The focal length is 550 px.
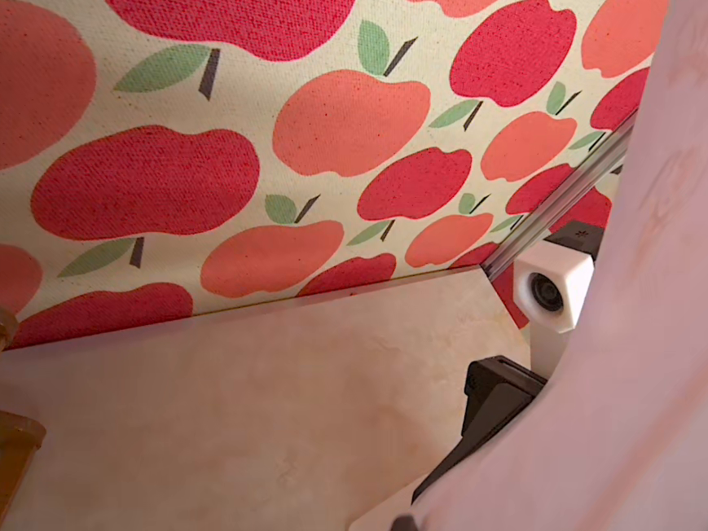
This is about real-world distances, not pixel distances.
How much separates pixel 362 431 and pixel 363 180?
0.286 meters

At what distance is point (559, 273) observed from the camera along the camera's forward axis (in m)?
0.212

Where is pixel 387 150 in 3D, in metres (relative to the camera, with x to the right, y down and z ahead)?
(0.041, -0.123, 0.614)

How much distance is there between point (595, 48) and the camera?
64.5 centimetres

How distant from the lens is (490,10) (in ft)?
1.673

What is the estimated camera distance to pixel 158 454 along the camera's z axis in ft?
1.830

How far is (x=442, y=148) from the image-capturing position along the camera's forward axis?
66.8 cm

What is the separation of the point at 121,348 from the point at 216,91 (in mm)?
290

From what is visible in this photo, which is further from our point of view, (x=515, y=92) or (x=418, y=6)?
(x=515, y=92)

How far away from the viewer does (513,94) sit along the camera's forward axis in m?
0.644

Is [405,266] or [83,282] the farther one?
[405,266]

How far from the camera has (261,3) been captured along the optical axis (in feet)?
1.285

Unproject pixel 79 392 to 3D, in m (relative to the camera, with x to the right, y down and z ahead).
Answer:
(-0.251, 0.109, 0.555)

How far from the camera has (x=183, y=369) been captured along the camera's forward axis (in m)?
0.617

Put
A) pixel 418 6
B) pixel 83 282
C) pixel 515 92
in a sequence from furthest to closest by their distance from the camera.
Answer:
1. pixel 515 92
2. pixel 83 282
3. pixel 418 6

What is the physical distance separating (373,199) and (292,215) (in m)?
0.111

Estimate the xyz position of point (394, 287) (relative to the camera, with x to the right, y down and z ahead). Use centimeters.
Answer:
(6.9, 3.1, 86.4)

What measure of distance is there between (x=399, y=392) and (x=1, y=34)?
570 mm

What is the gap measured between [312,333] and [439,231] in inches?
10.18

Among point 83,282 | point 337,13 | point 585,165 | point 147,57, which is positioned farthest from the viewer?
point 585,165

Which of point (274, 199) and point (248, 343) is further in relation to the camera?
point (248, 343)

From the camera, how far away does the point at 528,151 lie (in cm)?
78.0

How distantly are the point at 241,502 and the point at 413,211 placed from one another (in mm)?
395
